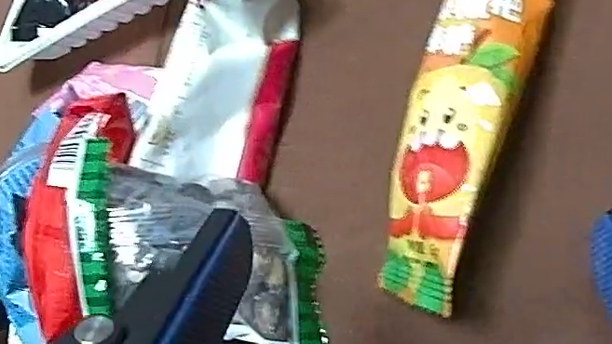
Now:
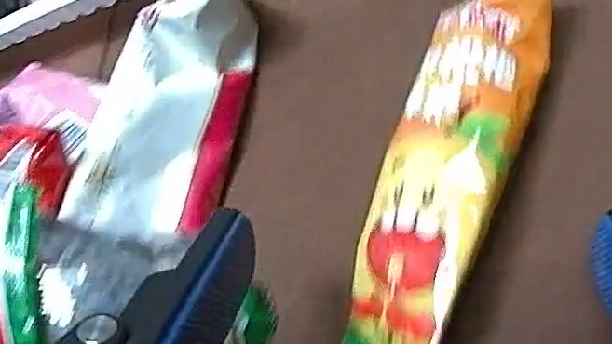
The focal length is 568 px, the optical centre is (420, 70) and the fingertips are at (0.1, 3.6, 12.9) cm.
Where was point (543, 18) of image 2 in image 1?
out of view
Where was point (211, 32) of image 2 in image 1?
[257, 5]
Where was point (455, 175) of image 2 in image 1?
[472, 96]
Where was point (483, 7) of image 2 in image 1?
out of view
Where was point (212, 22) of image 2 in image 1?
out of view
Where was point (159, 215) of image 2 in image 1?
[217, 165]
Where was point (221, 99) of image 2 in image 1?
[269, 66]
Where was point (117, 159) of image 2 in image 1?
[177, 121]
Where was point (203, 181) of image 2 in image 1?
[256, 138]
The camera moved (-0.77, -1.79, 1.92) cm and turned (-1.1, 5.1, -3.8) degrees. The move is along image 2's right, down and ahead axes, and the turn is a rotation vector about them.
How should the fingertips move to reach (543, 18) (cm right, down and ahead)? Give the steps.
Match in image 1: out of view, so can't triangulate
Depth: about 13.8 cm
Right of the camera = (x - centre x) * depth / focal length = (543 - 420) * 13.8 / 568 = 3.0 cm
Down from the camera = (y - centre y) * depth / focal length = (18 - 70) * 13.8 / 568 = -1.3 cm
Offset = (right, down, depth) - fingertips = (3.0, -1.3, 13.8) - (0.1, 3.6, 12.9) = (2.9, -4.9, 0.9) cm
Between the fingers? no
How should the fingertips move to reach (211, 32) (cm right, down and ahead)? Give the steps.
Match in image 1: (257, 5)
Lens distortion: small
Corrected for the turn = (257, 5) rotated by (1.1, -5.1, 3.8) degrees = (205, -21)
Shift in y = -21 - 32 = -53 px
Pixels from centre = -21 - 70 = -91 px
Depth = (focal length * move down - pixels from centre * move ahead) / shift = (568 * (-1.79) - (-91) * 1.92) / (-53) = (-1016.72 - (-174.72)) / (-53) = -842 / (-53) = 15.9 cm
Right of the camera: about -6.1 cm
Down from the camera: about -1.1 cm
Offset = (right, down, depth) - fingertips = (-6.1, -1.1, 15.9) - (0.1, 3.6, 12.9) = (-6.2, -4.7, 3.0) cm
Between the fingers? no
